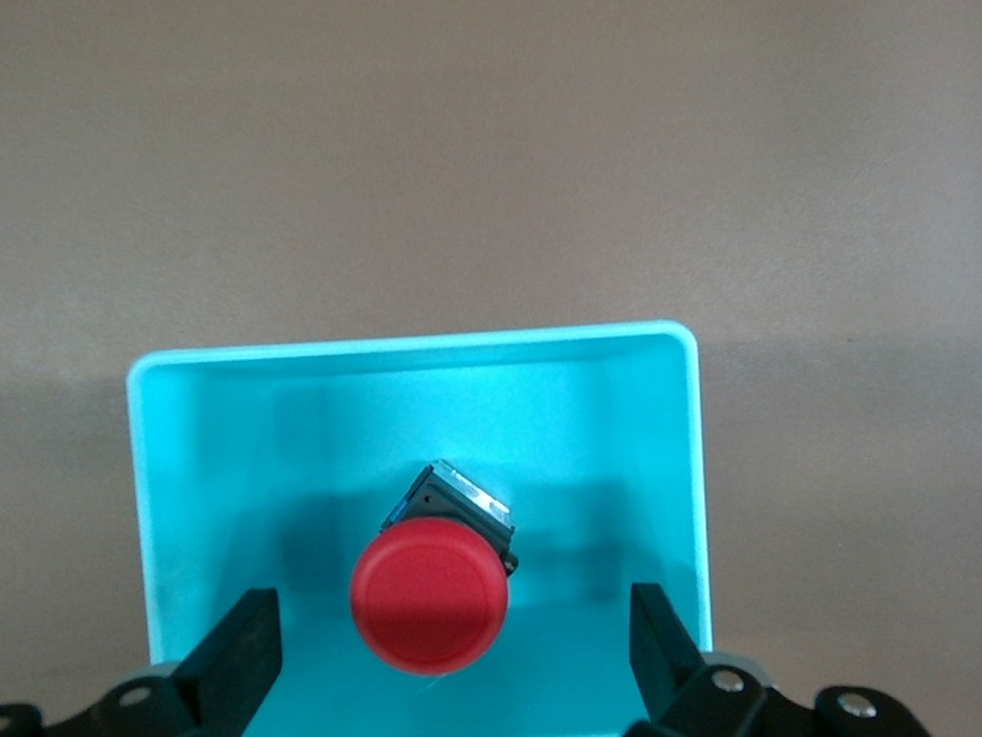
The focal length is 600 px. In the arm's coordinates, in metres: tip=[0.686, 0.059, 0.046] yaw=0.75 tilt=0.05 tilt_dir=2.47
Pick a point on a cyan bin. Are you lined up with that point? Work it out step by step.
Cyan bin: at (415, 350)
Where the gripper would land: (458, 600)
Gap right in the picture ~ -0.009 m
Gap up in the picture ~ 0.070 m
Picture right, in the arm's axes = (cos(yaw), sin(yaw)) = (cos(0.75), sin(0.75)) = (0.732, 0.682)
Picture up, in the arm's axes = (-sin(yaw), cos(yaw)) = (-0.682, 0.732)
Move = gap right * picture right + gap up * picture up = -0.009 * (0.732, 0.682) + 0.070 * (-0.682, 0.732) = (-0.054, 0.045) m
Goal = tip + move = (0.686, 0.059) + (-0.054, 0.045) = (0.632, 0.104) m
Distance to move = sqrt((-0.054)**2 + 0.045**2) = 0.070 m
Lined up (within 0.02 m)? 0.070 >= 0.02, so no
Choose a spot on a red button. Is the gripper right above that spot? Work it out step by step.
Red button: at (431, 593)
Where the gripper would land: (458, 600)
Gap right in the picture ~ -0.005 m
Gap up in the picture ~ 0.011 m
Picture right, in the arm's axes = (cos(yaw), sin(yaw)) = (cos(0.75), sin(0.75)) = (0.732, 0.682)
Picture up, in the arm's axes = (-sin(yaw), cos(yaw)) = (-0.682, 0.732)
Move = gap right * picture right + gap up * picture up = -0.005 * (0.732, 0.682) + 0.011 * (-0.682, 0.732) = (-0.011, 0.005) m
Goal = tip + move = (0.686, 0.059) + (-0.011, 0.005) = (0.675, 0.064) m
Distance to move = sqrt((-0.011)**2 + 0.005**2) = 0.012 m
Lined up (within 0.02 m)? 0.012 < 0.02, so yes
